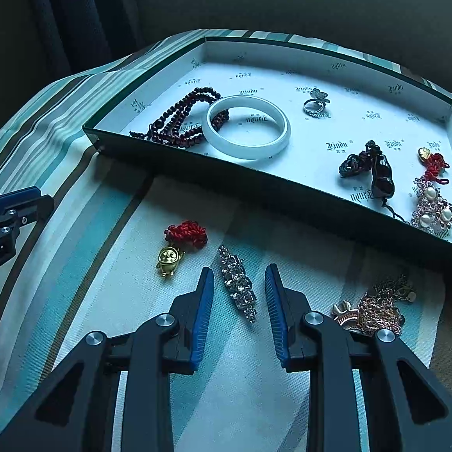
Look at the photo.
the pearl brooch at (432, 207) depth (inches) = 5.0
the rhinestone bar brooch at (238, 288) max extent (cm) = 4.6
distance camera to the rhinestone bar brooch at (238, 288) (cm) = 11.9
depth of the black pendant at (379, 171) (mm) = 140
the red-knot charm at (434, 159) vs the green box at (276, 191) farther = red-knot charm
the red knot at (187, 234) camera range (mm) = 132
